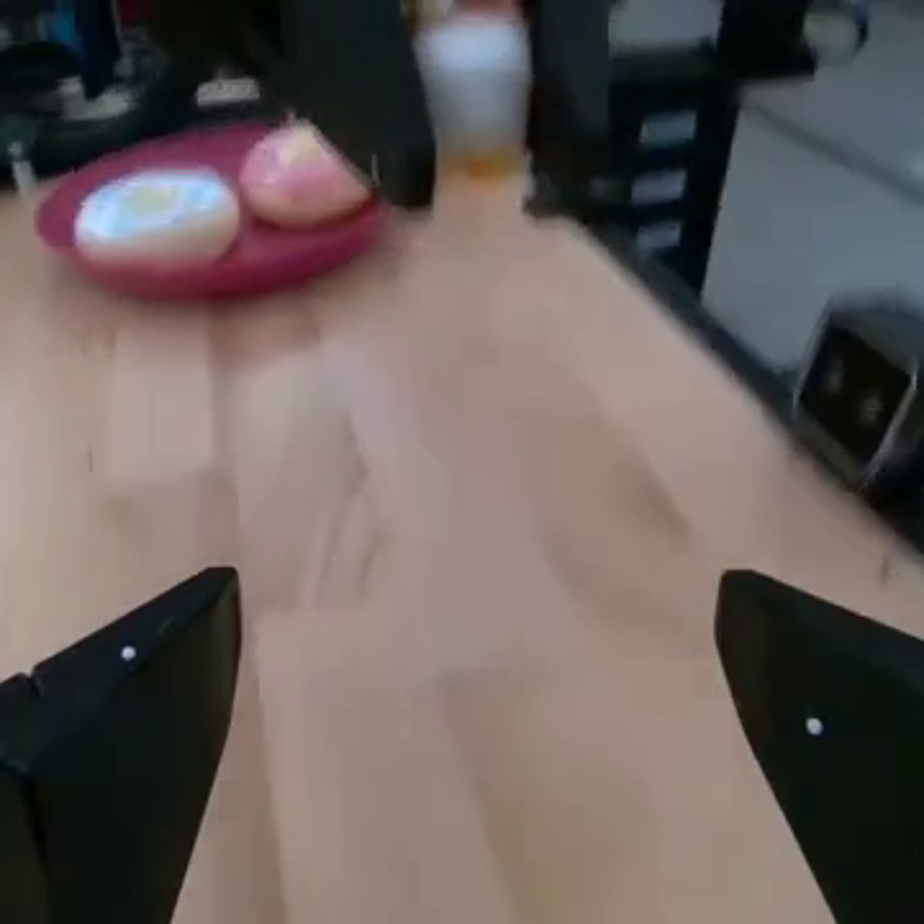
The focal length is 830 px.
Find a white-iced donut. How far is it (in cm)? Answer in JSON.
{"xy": [160, 219], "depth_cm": 39.9}
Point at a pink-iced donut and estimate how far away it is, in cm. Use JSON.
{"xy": [304, 188], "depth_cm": 42.9}
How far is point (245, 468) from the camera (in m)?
0.293
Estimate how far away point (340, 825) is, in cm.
18.8
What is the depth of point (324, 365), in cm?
34.5
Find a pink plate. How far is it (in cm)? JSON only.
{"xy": [275, 257], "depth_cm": 38.5}
